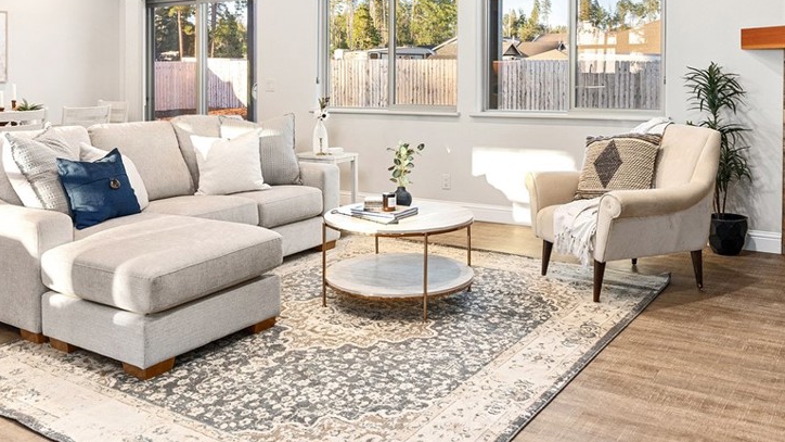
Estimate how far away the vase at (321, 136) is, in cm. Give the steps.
Endpoints: (318, 119), (321, 155)
Actual size: about 29.0 cm
Size in the image = sqrt((321 - 318)^2 + (155 - 119)^2) = 36 px
Focal length: about 740 px
Distance = focal length * actual size / size in the image = 740 * 29.0 / 36 = 596.1 cm
